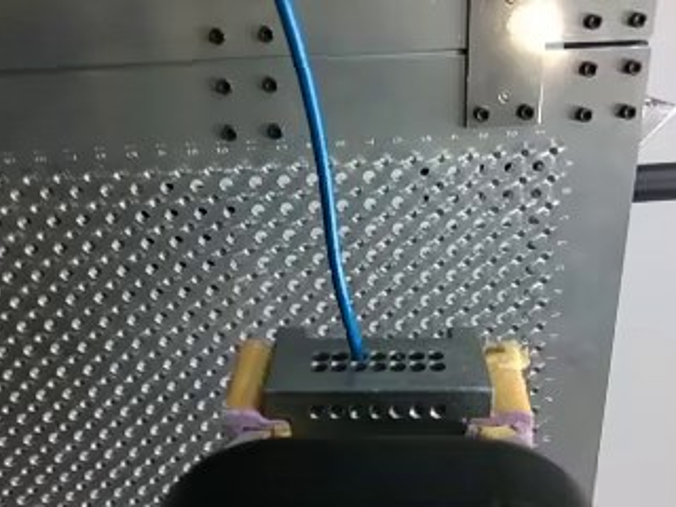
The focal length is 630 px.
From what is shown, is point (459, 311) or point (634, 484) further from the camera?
point (634, 484)

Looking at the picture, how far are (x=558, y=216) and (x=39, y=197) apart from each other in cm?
36.8

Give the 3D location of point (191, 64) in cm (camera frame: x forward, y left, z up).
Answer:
(42.1, 9.4, 12.2)

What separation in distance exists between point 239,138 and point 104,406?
241 millimetres

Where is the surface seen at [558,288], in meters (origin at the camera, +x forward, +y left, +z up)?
(0.483, -0.170, -0.027)

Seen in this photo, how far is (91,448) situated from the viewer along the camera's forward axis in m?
0.521

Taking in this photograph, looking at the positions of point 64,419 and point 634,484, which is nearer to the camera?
point 64,419

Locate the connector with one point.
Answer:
[377, 385]

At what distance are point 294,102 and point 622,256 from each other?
27.0cm

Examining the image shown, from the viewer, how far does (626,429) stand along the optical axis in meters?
0.617

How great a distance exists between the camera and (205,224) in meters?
0.460

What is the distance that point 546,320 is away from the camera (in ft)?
1.614

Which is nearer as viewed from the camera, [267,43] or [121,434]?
[267,43]

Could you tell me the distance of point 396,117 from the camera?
43.5 cm

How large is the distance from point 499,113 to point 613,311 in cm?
18.8

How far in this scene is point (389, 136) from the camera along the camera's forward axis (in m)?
0.440

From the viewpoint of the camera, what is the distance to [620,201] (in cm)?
46.1

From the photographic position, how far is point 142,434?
51.8cm
